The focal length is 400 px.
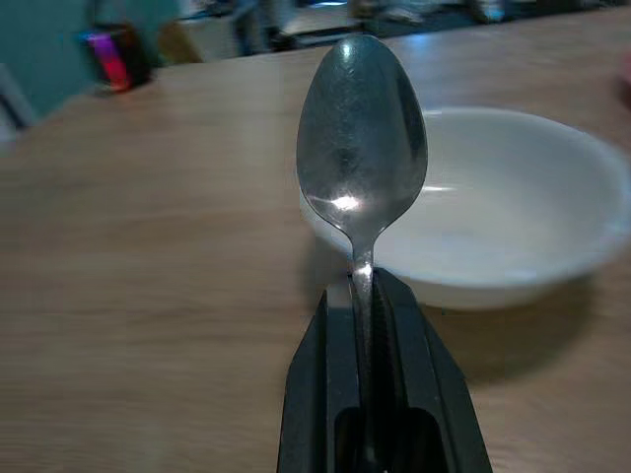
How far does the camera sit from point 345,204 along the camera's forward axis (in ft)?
0.398

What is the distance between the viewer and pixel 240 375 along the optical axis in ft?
0.559

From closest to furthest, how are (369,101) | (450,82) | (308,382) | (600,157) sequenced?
(308,382), (369,101), (600,157), (450,82)

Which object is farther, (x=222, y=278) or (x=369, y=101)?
(x=222, y=278)

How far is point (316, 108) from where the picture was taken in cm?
12.9

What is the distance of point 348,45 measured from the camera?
0.130m

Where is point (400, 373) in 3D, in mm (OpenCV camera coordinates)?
(15, 25, 69)

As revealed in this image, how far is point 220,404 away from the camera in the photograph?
0.162 metres

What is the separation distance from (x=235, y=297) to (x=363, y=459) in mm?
138

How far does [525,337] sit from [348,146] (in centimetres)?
11.0

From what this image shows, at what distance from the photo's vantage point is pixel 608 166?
17.0 cm

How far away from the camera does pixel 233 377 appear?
170 millimetres

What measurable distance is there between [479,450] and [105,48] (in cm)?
63.6

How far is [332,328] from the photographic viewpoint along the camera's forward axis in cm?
8.2

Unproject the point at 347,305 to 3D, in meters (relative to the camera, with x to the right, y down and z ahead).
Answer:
(0.007, 0.017, 0.090)

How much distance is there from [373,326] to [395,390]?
0.059ft

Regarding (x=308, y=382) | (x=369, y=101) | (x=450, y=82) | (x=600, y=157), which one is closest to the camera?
(x=308, y=382)

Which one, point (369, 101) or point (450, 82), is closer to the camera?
point (369, 101)

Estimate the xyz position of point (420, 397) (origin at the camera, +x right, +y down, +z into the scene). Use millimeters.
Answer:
(17, 28, 66)

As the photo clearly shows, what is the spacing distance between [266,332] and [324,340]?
0.375ft

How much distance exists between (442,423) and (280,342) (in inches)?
4.89

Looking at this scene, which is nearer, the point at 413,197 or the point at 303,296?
the point at 413,197

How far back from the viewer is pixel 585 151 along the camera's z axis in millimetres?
182
